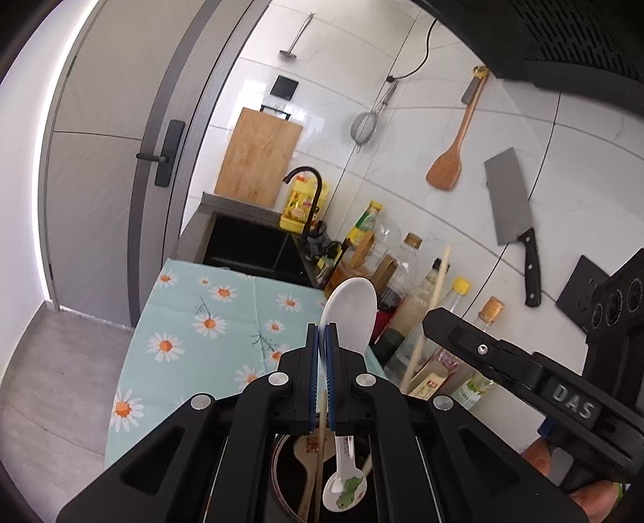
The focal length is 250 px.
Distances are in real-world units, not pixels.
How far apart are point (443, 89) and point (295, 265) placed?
758 millimetres

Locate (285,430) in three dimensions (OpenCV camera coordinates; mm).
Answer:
(-11, 46, 60)

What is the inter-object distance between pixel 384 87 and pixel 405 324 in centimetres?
95.7

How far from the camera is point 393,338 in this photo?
1.572ft

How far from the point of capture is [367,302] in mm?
145

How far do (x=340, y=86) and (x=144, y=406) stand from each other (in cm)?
113.0

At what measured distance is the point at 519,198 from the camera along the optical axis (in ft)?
1.044

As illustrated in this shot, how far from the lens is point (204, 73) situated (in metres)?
0.650

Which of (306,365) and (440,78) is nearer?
(306,365)

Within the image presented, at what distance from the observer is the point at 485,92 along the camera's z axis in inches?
15.30

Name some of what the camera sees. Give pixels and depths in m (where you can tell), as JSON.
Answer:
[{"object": "white spoon", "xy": [354, 310], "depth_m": 0.139}, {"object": "dark holder", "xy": [282, 475]}]

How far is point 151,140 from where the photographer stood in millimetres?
720

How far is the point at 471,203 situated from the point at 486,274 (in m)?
0.154

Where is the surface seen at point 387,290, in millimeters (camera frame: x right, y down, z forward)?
(132, 45, 508)

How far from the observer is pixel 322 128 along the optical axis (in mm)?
896

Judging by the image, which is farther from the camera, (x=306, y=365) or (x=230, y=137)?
(x=230, y=137)

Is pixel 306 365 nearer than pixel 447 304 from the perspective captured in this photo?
Yes

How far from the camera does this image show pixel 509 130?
34.2 centimetres
